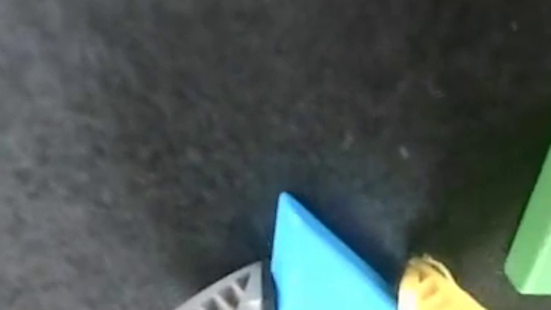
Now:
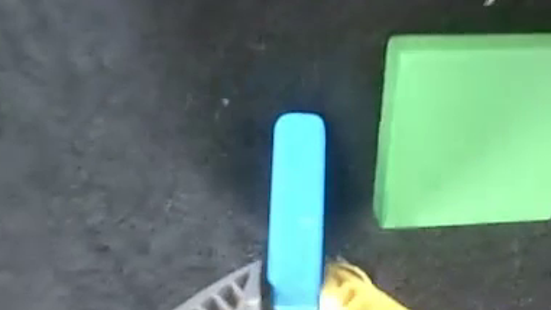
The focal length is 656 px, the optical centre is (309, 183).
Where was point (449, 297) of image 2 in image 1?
out of view
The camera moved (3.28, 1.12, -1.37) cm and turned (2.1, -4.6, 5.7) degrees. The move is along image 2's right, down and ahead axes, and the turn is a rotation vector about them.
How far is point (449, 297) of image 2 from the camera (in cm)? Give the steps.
In image 1: out of view, so can't triangulate
Depth by eye ≈ 14.4 cm
